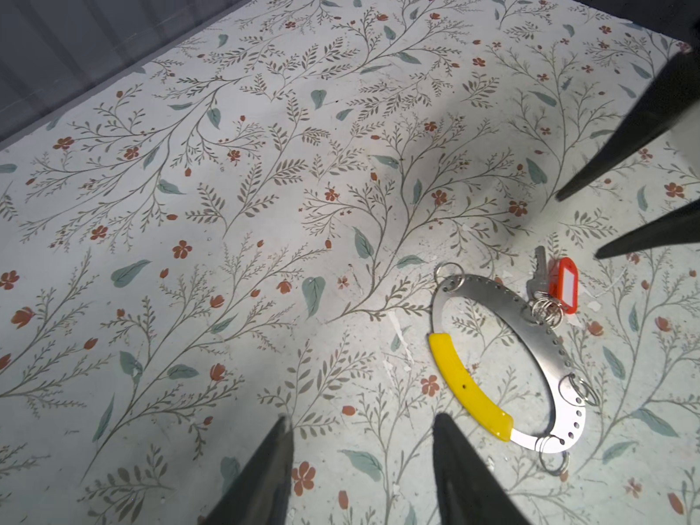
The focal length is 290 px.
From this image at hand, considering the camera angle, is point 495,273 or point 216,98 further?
point 216,98

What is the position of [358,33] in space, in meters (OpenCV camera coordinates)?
(0.012, -0.289, 0.397)

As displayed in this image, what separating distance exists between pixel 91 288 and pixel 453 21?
0.52 metres

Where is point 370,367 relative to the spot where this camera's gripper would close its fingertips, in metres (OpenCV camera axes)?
(0.013, 0.024, 0.131)

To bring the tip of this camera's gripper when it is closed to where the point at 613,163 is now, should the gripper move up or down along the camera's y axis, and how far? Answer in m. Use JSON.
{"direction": "up", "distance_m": 0.100}

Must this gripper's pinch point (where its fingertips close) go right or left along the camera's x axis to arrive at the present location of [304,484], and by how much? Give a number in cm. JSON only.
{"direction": "left", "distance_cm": 3.3}

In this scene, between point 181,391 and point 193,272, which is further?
point 193,272

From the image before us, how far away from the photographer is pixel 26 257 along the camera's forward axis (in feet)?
0.89

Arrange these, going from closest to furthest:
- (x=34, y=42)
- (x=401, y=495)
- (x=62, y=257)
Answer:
(x=401, y=495), (x=62, y=257), (x=34, y=42)

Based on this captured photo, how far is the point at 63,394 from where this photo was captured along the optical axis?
0.22 metres

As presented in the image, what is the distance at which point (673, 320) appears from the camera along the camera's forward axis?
0.756 feet

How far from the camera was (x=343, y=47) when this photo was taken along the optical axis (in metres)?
0.39

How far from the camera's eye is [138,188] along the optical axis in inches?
11.79

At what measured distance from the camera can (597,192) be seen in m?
0.28

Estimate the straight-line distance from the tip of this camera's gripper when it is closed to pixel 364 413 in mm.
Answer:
129

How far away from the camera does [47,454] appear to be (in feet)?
0.69

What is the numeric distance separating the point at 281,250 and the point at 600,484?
0.28 meters

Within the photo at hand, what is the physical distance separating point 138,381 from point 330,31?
1.420ft

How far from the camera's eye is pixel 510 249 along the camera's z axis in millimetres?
261

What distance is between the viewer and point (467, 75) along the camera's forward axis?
358 millimetres

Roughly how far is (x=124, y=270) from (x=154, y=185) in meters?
0.09

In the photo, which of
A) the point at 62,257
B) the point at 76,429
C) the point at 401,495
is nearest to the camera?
the point at 401,495

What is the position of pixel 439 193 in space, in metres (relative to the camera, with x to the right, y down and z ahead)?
(0.090, -0.064, 0.288)

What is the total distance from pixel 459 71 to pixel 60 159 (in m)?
0.45

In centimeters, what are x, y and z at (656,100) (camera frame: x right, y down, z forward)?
(14.0, -6.9, 12.8)

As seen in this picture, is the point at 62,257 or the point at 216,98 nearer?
the point at 62,257

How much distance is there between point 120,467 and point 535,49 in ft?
1.91
